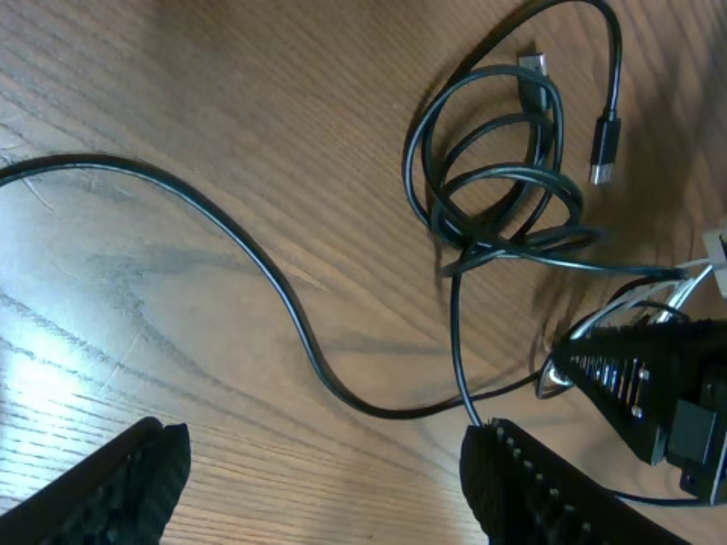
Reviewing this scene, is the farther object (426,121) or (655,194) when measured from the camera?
(655,194)

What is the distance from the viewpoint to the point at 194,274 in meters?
0.23

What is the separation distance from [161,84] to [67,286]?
3.77 inches

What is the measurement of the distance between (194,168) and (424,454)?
265 mm

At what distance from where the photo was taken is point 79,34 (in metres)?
0.17

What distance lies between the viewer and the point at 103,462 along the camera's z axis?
7.1 cm

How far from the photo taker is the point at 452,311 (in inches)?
12.27

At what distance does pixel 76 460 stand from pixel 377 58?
248 millimetres

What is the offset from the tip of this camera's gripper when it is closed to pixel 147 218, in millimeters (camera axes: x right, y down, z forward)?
(-87, -57, 114)

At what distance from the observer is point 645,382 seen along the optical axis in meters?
0.26

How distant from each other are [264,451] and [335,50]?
225 millimetres

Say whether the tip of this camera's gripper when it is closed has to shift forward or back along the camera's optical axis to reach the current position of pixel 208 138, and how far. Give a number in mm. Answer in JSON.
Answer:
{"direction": "forward", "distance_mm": 113}

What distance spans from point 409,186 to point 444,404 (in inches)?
6.60

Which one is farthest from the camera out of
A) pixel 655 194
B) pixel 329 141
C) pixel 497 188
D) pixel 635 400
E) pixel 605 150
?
pixel 655 194

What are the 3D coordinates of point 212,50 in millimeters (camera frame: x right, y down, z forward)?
(-61, -90, 195)

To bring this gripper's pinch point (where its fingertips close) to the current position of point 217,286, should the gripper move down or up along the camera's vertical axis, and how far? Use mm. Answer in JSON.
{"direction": "up", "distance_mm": 27}

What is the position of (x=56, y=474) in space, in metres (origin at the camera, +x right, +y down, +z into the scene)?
(-0.156, 0.103, 0.237)

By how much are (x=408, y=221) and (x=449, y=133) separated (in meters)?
0.05

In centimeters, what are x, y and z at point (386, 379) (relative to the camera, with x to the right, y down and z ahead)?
(1.4, 6.8, 31.6)

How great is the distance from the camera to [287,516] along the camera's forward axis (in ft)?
1.07

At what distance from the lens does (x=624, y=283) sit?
39.0 cm

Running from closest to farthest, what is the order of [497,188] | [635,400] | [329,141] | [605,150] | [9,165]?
[9,165] < [329,141] < [635,400] < [497,188] < [605,150]

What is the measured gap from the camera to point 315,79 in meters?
0.22

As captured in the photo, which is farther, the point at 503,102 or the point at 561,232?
the point at 561,232

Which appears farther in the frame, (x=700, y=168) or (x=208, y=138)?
(x=700, y=168)

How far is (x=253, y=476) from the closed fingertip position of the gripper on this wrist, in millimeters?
230

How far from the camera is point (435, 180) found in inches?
10.59
